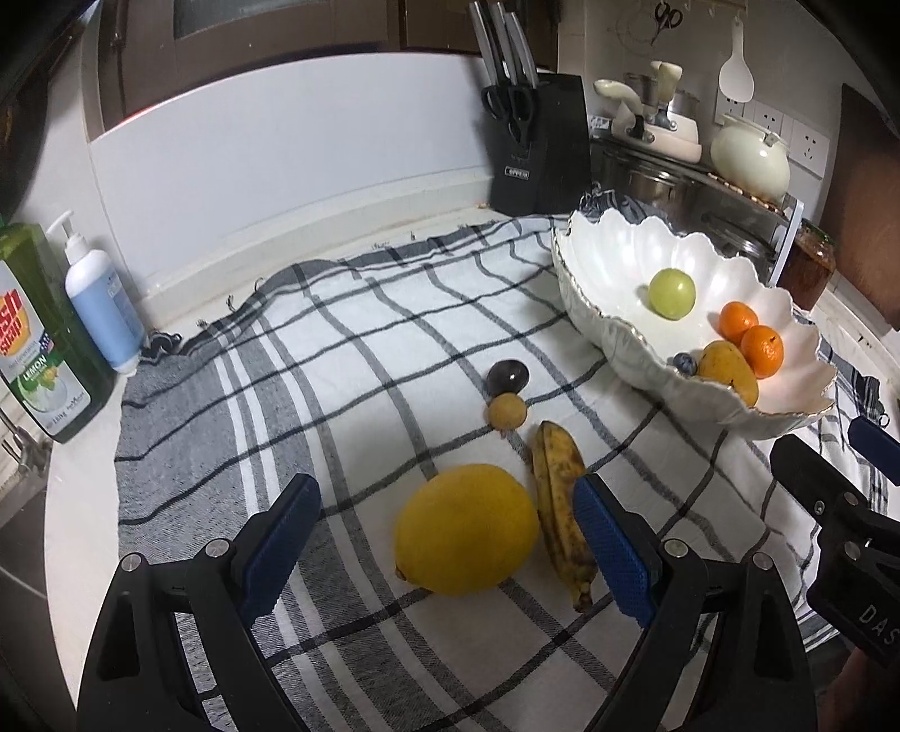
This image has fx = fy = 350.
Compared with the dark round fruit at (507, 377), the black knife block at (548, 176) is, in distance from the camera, farther.
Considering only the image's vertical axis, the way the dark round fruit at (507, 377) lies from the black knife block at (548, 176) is down.
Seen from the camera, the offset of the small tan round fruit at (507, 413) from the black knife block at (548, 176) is 10 centimetres left, 30 centimetres down and 20 centimetres back.
